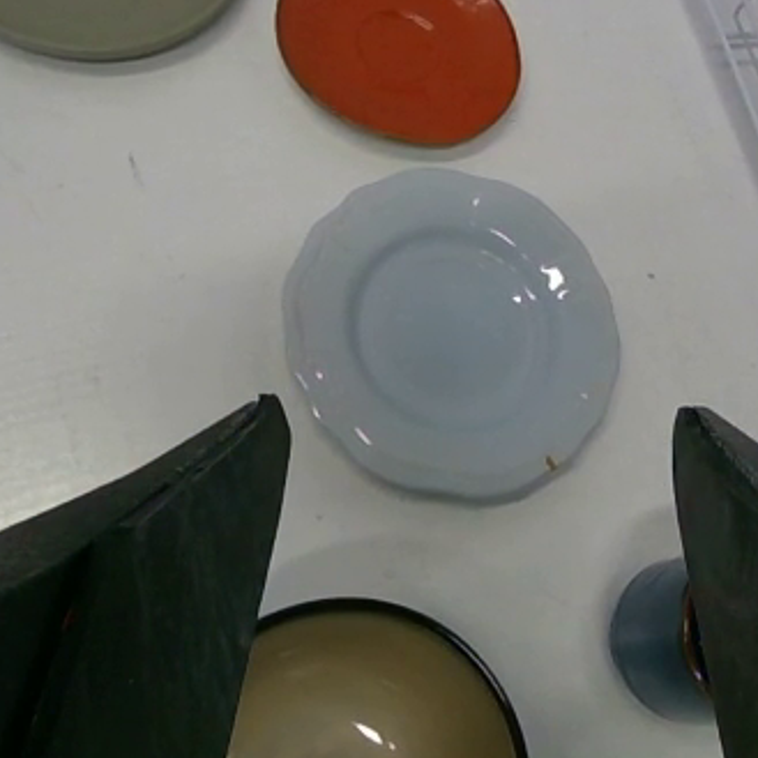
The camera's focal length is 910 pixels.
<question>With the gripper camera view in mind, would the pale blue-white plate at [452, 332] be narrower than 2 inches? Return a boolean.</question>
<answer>false</answer>
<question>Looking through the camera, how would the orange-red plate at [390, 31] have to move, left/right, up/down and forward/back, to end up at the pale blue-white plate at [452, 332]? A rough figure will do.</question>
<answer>right 1 inch, then down 6 inches, then back 2 inches</answer>
